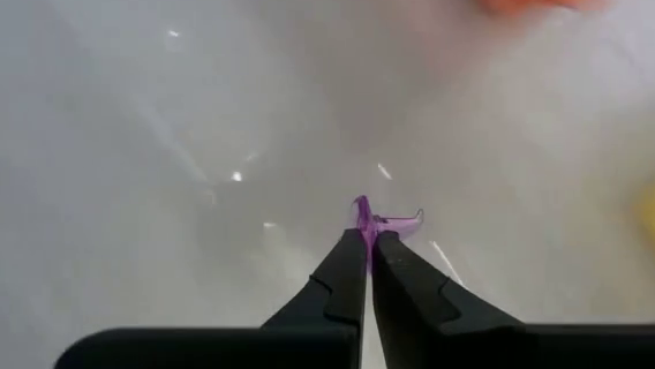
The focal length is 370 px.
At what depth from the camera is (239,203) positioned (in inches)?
6.97

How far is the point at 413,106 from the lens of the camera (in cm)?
17.8

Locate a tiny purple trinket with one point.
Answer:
(370, 220)

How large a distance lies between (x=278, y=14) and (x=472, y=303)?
0.507 feet

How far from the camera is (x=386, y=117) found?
0.177m

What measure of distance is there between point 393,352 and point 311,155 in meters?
0.110

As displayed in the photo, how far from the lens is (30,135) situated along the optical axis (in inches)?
6.81

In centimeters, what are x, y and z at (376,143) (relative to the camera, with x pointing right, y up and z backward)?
(2.3, 1.9, -17.8)

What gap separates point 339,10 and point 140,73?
0.095m

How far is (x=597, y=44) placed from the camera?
17.9 cm

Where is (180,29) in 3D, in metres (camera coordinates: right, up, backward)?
(-0.066, 0.070, -0.173)

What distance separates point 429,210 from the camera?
0.592 feet

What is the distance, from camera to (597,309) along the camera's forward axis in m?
0.187

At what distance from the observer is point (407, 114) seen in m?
0.178

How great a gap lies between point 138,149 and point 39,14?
2.85 inches
